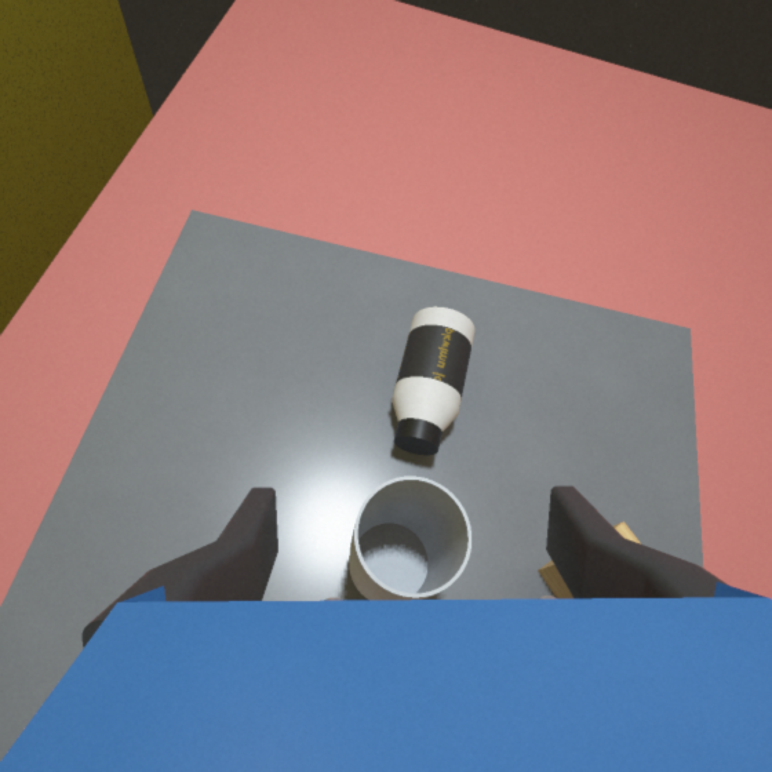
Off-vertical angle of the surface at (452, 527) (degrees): 1 degree
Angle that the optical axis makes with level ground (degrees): 64 degrees
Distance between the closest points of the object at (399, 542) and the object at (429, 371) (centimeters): 4.5 cm
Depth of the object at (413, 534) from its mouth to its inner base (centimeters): 9.2 cm
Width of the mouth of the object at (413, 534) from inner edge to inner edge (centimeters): 5.3 cm
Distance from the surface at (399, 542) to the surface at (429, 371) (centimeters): 11.1 cm
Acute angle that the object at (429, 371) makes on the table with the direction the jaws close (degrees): 76 degrees
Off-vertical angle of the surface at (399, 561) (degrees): 90 degrees
